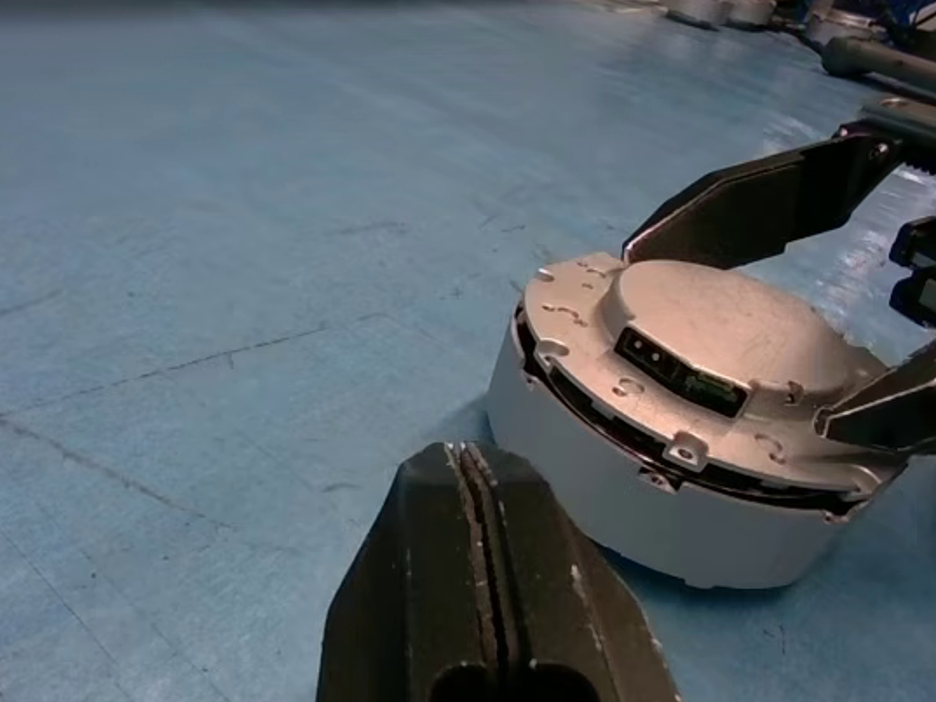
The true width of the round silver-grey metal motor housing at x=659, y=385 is 8 centimetres.
